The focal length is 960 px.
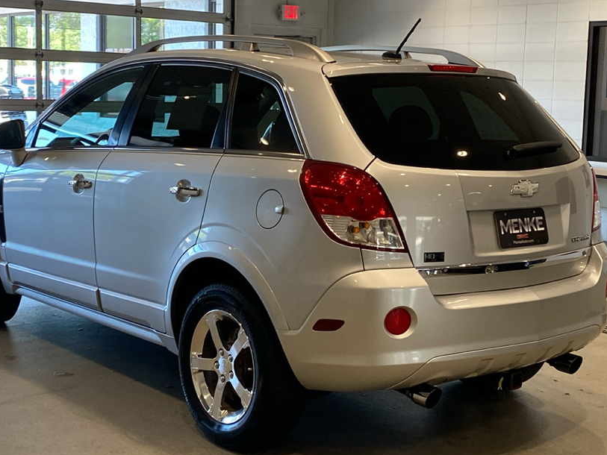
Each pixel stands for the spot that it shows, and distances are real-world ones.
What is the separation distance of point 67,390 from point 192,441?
0.91 m

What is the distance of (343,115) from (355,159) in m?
0.21

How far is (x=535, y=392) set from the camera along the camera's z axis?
14.8 feet

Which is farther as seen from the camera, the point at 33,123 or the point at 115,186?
the point at 33,123

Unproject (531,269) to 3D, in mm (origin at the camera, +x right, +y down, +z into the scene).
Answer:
(835, 155, 3500)

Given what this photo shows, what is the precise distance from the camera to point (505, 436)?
3.90 metres

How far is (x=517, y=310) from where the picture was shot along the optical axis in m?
3.39

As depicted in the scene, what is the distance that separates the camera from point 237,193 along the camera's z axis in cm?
355

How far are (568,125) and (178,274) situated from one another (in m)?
7.03

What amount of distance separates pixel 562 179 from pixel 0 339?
126 inches

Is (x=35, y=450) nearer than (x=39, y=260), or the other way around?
(x=35, y=450)

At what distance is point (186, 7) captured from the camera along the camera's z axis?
12.0 metres

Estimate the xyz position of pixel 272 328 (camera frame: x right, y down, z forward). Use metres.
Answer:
(-0.11, 0.36, 3.45)

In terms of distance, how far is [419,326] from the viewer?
10.5 ft

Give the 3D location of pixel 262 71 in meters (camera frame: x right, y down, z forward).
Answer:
(-0.16, -0.61, 3.72)

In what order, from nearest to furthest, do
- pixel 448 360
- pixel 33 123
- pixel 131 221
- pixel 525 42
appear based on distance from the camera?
pixel 448 360 < pixel 131 221 < pixel 33 123 < pixel 525 42

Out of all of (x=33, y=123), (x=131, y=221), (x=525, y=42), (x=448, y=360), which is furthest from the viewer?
(x=525, y=42)

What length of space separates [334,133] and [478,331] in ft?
2.79

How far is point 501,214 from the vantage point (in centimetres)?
342

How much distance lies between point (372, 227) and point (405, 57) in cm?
124

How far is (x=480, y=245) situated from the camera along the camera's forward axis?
11.0 ft

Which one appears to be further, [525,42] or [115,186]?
[525,42]

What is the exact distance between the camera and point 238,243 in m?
3.51
